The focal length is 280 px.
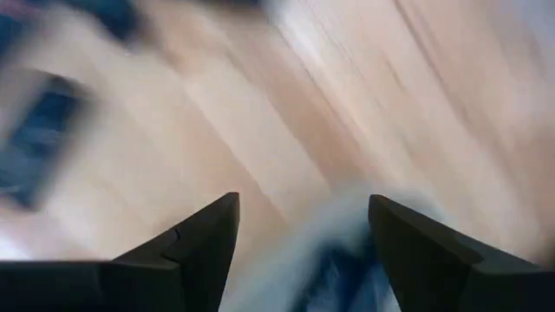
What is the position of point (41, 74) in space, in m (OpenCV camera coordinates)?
(-0.162, -0.057, 0.191)

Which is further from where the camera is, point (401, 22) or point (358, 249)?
point (358, 249)

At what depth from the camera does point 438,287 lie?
0.066 meters

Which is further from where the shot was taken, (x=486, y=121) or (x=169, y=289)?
(x=486, y=121)

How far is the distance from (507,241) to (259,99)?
0.233m

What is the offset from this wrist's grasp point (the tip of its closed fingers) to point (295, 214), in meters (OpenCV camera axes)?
(0.003, 0.025, 0.108)

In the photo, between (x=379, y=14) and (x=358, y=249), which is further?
(x=358, y=249)

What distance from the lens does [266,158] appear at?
0.686 ft

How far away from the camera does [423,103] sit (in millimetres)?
208

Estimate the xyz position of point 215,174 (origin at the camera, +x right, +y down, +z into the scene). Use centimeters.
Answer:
(-4.6, 1.3, 20.9)

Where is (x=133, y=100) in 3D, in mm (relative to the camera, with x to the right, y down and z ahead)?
(-102, -41, 197)

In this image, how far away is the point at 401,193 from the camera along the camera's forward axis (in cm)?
21.9

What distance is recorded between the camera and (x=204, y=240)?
2.70 inches

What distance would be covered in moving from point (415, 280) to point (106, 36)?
22.3cm

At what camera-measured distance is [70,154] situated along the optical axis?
0.201m

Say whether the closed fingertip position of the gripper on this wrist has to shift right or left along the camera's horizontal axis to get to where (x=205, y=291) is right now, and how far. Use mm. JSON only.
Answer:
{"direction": "left", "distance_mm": 29}

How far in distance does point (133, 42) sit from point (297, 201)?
0.528 ft

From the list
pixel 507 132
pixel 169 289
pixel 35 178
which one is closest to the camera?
pixel 169 289

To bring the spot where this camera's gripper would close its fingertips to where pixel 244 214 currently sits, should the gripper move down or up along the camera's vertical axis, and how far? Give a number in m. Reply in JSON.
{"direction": "down", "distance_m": 0.025}

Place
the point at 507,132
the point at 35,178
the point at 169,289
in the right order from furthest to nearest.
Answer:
the point at 507,132
the point at 35,178
the point at 169,289

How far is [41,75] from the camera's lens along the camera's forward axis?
191 mm

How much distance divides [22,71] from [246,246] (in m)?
0.199

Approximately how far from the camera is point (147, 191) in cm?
20.9

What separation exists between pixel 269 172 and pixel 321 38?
10.3cm

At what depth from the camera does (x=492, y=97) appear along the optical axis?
210 mm

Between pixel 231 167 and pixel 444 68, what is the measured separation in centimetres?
17.3

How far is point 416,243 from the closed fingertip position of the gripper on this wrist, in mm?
44
